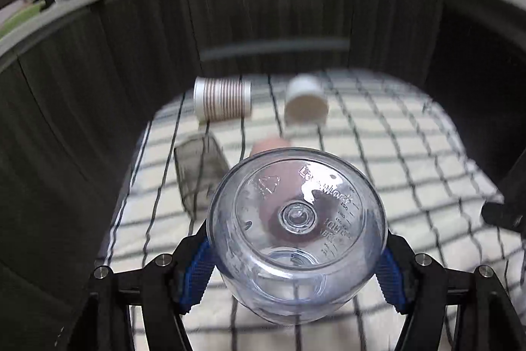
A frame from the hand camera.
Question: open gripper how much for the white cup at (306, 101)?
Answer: around 0.063 m

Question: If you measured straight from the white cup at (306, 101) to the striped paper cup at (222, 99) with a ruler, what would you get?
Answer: around 0.136 m

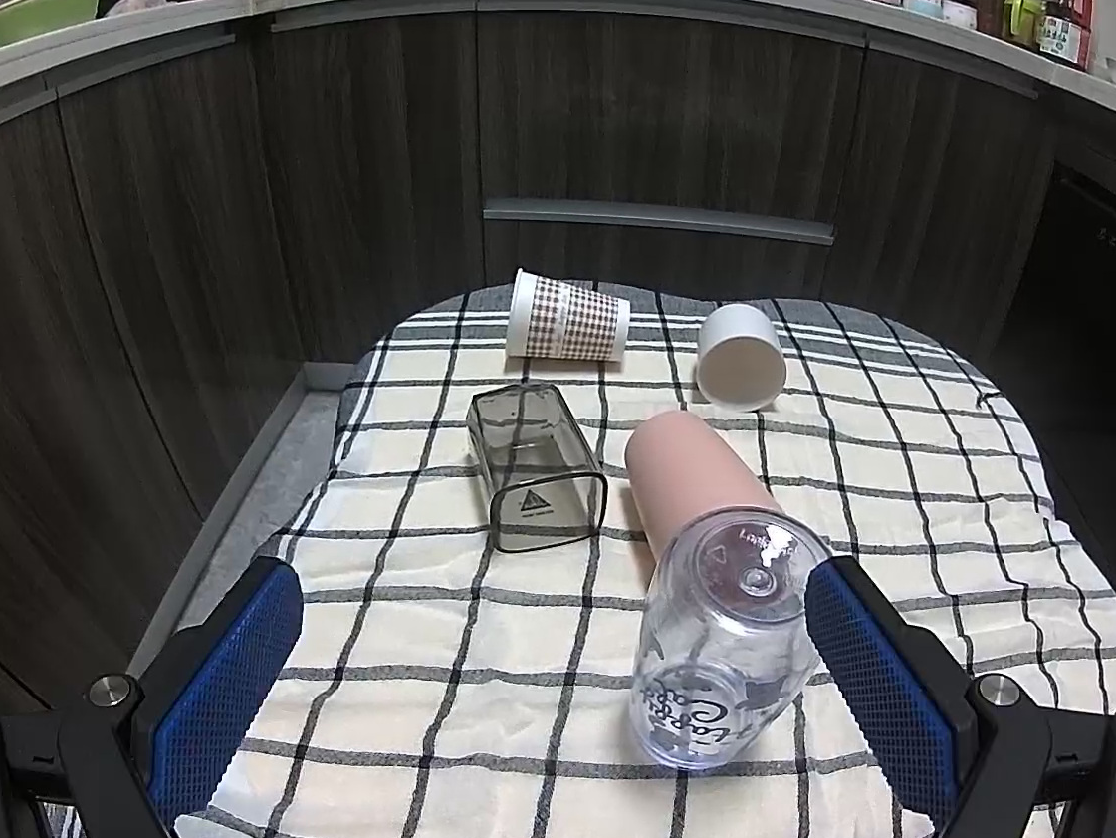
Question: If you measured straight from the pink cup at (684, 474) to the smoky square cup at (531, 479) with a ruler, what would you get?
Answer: around 0.081 m

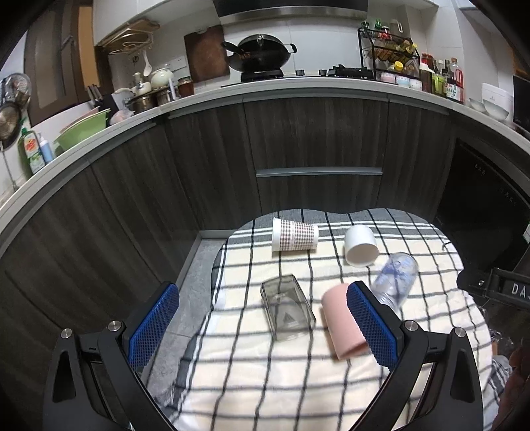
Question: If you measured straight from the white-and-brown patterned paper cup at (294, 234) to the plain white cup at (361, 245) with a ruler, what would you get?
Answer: around 0.133 m

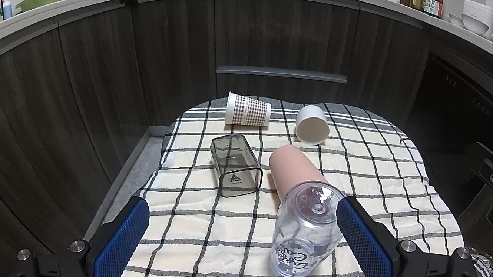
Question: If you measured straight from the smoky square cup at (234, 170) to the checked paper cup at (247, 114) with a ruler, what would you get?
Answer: around 0.182 m

